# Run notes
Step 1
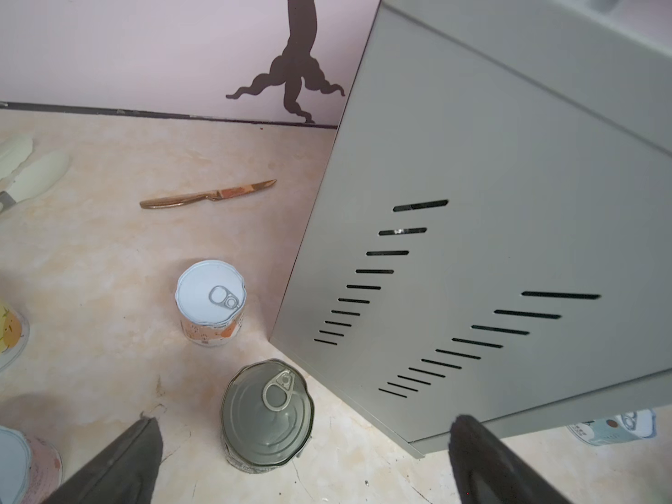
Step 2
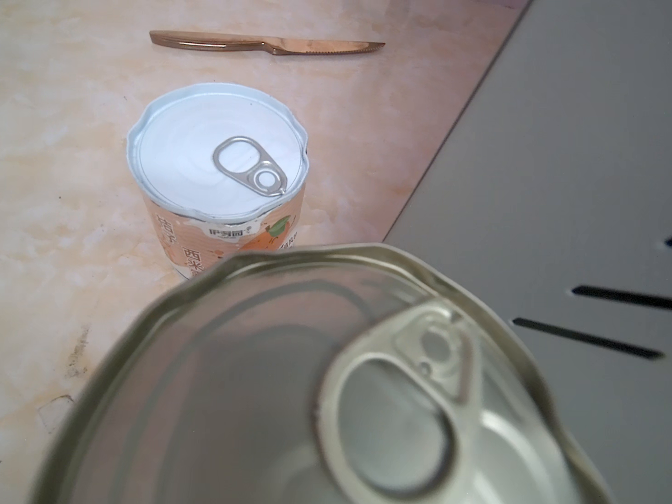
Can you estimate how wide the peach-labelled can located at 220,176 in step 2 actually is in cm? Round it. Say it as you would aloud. seven centimetres
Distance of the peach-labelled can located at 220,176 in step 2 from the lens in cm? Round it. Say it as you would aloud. twelve centimetres
